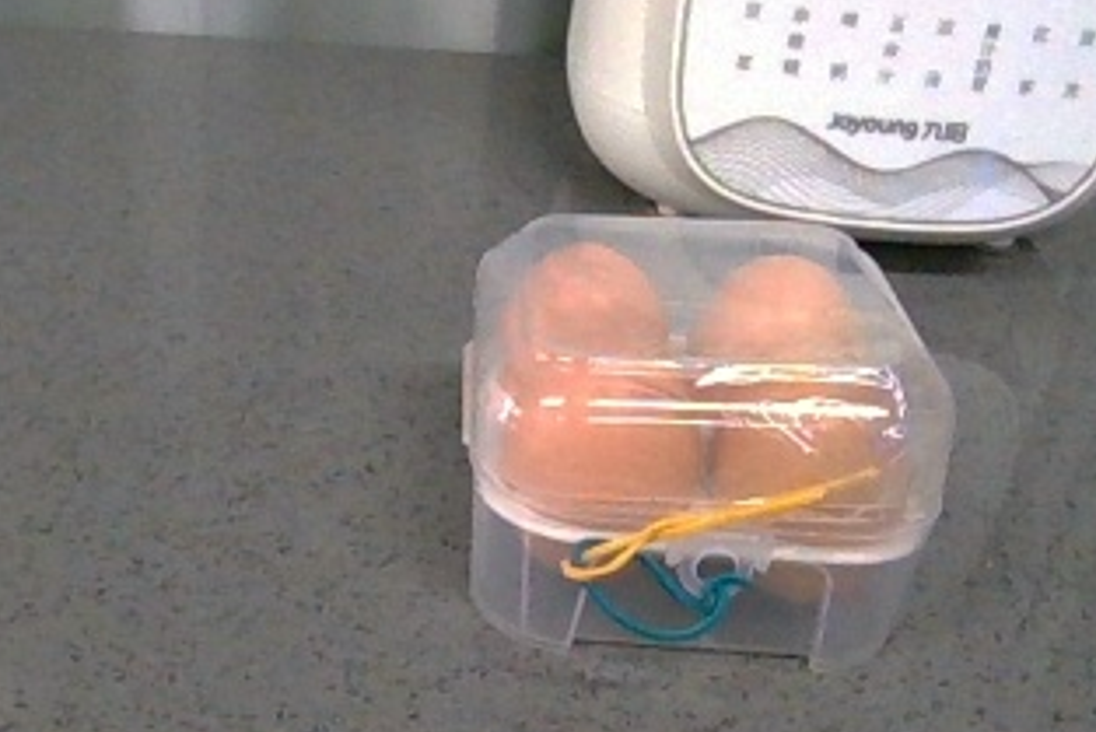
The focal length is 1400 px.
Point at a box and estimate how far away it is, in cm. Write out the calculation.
Location: (709, 404)
Opposite edges: (463, 421), (945, 453)
Span in the image = sqrt((945 - 463)^2 + (453 - 421)^2) = 483 px
Real span: about 9.9 cm
Distance = focal length * real span / span in the image = 1400 * 9.9 / 483 = 28.7 cm
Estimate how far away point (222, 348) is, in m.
0.422
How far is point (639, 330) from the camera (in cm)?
31.7
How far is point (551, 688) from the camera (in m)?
0.295
